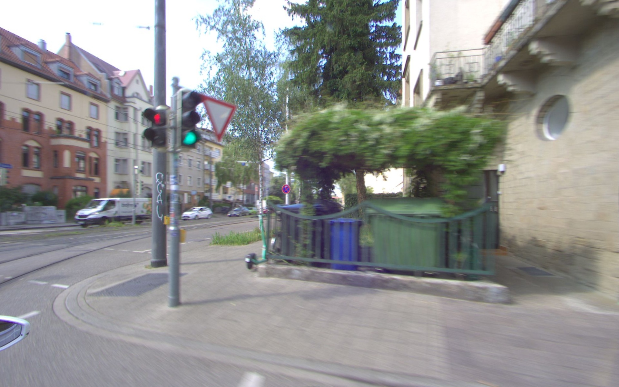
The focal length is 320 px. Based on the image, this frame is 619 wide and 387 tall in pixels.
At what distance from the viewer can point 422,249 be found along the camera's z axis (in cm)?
525

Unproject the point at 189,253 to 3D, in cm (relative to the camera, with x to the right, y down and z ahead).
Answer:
(-374, 163, 985)

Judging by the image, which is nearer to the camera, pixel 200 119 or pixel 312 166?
pixel 200 119

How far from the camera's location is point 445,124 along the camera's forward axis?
5.00 meters

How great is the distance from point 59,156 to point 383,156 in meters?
44.6

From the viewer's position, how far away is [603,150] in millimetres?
5233

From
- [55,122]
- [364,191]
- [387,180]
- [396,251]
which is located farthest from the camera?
[55,122]

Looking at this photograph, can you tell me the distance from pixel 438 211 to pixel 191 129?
13.2 ft

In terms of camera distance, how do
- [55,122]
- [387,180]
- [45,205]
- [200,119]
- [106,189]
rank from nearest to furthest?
[200,119] → [387,180] → [45,205] → [55,122] → [106,189]

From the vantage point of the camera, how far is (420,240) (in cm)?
517

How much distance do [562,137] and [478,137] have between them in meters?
2.92

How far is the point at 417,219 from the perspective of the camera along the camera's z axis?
5207mm

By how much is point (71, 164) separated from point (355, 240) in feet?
127

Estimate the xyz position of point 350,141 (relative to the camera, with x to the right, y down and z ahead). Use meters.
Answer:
(0.70, -0.96, 5.41)

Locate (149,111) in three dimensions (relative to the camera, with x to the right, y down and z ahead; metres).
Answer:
(-2.27, -1.19, 4.48)

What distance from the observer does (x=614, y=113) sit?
5008mm

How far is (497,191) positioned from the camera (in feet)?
30.6

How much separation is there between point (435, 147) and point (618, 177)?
289 cm

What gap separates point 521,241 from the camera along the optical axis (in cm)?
801

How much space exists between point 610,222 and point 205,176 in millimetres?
67072

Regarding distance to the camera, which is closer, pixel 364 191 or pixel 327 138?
pixel 327 138

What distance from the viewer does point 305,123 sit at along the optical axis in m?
5.55

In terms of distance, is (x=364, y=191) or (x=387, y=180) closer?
(x=387, y=180)
